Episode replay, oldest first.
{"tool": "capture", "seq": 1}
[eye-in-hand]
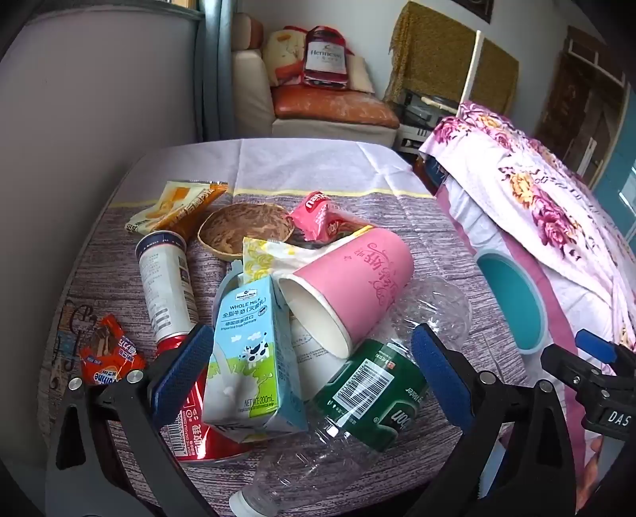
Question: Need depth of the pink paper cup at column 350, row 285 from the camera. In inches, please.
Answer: 5.8 inches.

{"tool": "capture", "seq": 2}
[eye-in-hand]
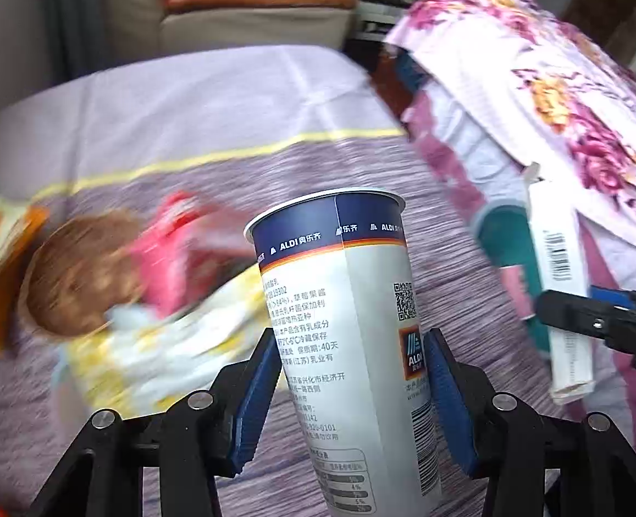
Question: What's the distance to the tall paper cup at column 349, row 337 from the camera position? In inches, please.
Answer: 3.5 inches.

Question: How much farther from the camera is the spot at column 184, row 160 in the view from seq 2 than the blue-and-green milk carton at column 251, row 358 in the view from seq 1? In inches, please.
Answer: 5.7 inches.

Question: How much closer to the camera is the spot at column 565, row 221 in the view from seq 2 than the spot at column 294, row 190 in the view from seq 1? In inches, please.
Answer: 8.7 inches.

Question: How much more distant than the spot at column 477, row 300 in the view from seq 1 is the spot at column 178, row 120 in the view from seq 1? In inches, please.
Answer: 18.7 inches.

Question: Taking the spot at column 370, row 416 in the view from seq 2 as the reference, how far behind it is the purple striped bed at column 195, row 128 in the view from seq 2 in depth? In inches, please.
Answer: 8.2 inches.

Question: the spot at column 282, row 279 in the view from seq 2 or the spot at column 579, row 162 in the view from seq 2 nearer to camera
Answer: The spot at column 282, row 279 in the view from seq 2.

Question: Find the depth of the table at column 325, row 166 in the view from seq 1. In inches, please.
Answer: 16.2 inches.

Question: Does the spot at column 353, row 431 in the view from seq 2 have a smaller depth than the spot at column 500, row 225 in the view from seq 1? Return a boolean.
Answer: True

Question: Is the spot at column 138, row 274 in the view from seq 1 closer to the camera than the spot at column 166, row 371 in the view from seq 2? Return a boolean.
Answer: False

